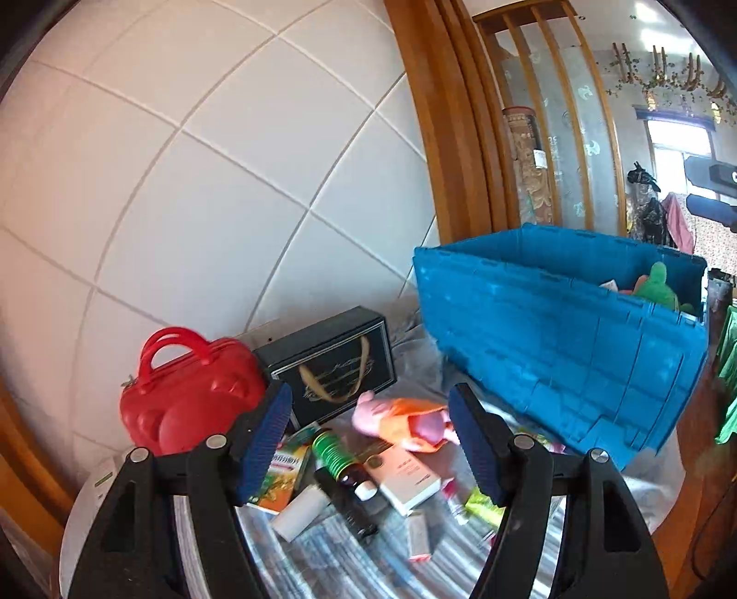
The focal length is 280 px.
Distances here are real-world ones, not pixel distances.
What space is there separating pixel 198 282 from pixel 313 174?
414mm

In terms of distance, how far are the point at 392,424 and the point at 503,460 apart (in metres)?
0.375

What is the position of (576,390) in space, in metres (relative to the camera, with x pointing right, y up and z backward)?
(0.280, -0.104, -0.290)

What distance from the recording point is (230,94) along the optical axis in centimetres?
50.6

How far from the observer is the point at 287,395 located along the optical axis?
0.107 metres

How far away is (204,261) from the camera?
0.592 metres

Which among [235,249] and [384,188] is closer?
[235,249]

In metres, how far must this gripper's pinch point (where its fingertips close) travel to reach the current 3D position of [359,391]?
0.508

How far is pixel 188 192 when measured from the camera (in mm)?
527

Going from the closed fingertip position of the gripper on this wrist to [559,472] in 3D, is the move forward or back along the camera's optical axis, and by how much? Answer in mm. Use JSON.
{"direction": "back", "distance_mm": 70}

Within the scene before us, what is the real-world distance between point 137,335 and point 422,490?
684 mm

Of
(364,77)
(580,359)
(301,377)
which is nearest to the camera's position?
(580,359)

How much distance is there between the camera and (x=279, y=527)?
31.6 centimetres

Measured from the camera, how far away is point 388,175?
2.742 ft

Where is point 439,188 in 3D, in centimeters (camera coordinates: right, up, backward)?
(24.1, 40.6, -85.4)

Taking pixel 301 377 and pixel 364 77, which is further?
pixel 364 77

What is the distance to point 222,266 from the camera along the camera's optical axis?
2.032ft

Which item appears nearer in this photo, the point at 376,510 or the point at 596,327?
the point at 596,327

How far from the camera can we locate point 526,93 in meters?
1.080

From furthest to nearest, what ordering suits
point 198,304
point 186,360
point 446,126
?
point 446,126 → point 198,304 → point 186,360

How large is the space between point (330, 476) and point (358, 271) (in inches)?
23.43

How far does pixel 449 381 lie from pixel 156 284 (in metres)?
0.726

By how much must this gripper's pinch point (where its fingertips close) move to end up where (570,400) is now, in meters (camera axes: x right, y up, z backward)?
(0.283, -0.088, -0.172)

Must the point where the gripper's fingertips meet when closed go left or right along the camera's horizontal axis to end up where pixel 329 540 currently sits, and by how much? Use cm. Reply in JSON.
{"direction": "left", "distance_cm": 5.6}

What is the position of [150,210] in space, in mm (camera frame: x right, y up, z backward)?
(-496, 232, -481)

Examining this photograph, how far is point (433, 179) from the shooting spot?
33.66 inches

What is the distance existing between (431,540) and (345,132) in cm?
96.6
